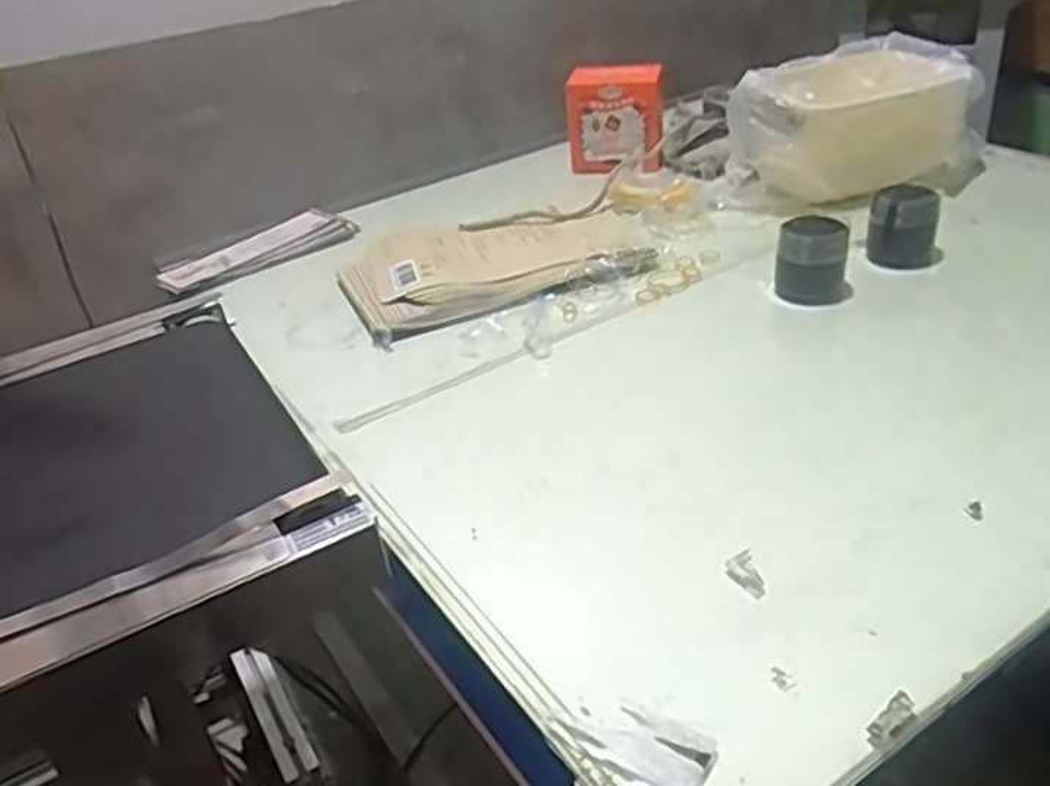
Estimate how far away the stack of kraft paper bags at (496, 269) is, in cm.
102.1
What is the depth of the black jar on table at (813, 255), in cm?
91.7
